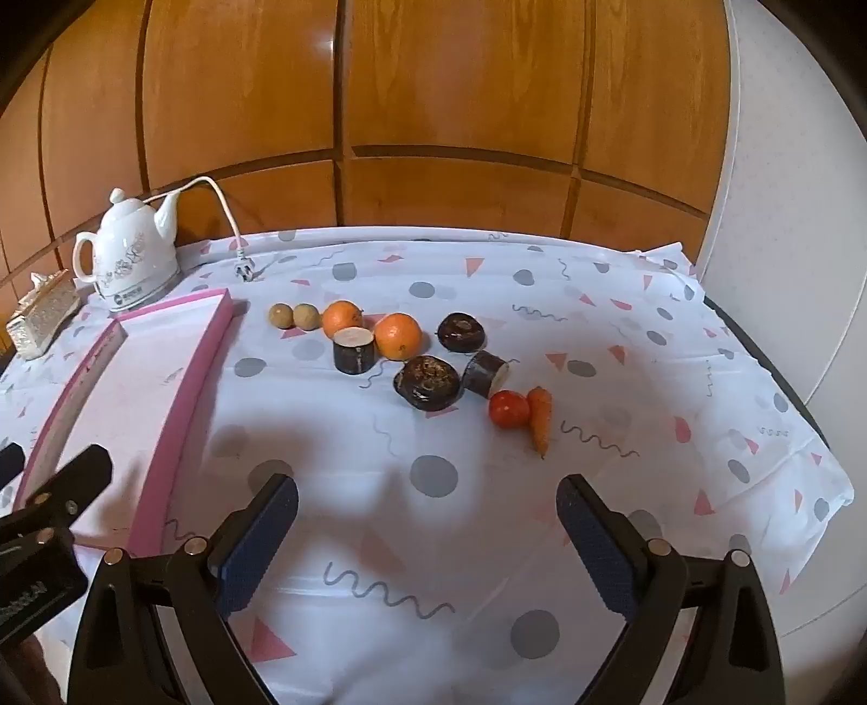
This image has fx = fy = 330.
Input: What's the actual width across the tomato?
Output: 30 mm
Input: Depth to the carrot, please.
Output: 230 mm
Input: the tomato or the patterned cloth nearer to camera
Output: the tomato
